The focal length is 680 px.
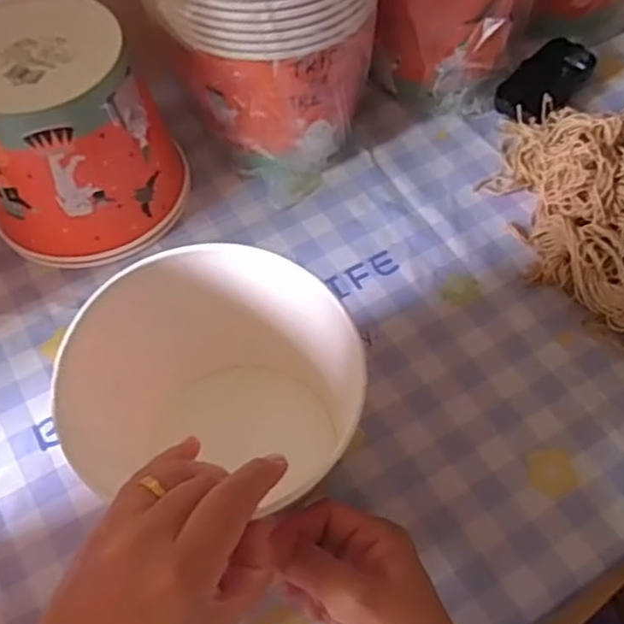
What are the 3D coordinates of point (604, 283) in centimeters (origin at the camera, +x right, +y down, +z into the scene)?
(22.2, -2.0, 50.4)

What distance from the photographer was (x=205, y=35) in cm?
49.5

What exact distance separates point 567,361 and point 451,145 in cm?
23.6

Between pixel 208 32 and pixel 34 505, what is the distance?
34.7 cm

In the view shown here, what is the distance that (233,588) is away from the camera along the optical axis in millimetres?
302

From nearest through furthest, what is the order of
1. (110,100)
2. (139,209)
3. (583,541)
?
(583,541)
(110,100)
(139,209)

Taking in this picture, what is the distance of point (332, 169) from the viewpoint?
62.8 centimetres

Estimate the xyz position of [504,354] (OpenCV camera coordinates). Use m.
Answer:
(0.149, 0.035, 0.513)

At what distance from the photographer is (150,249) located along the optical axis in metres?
0.584

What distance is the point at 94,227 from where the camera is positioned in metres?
0.553

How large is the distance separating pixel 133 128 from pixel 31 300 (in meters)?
0.161

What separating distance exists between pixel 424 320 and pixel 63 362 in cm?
27.7

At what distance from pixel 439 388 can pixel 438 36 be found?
302 mm

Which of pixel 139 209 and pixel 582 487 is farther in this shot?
pixel 139 209

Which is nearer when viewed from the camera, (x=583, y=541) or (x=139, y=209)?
(x=583, y=541)

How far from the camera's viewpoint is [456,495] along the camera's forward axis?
18.01 inches

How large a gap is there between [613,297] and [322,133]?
0.909 feet

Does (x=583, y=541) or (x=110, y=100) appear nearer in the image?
(x=583, y=541)

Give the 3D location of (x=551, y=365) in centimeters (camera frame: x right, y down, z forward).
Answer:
(18.3, 4.2, 50.4)

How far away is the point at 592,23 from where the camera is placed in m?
0.700

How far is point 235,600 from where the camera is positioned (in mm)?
299

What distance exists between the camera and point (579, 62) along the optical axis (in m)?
0.665

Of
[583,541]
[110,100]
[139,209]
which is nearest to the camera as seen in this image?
[583,541]
